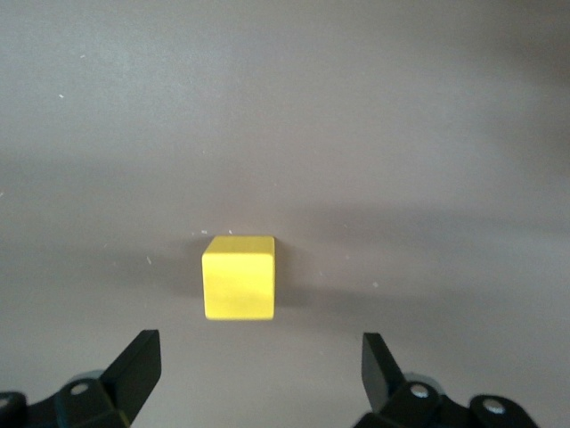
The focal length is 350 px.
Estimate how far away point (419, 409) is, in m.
0.096
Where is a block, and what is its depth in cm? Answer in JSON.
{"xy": [240, 277], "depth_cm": 24.4}
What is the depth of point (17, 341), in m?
0.309
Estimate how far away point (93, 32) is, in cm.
25.3
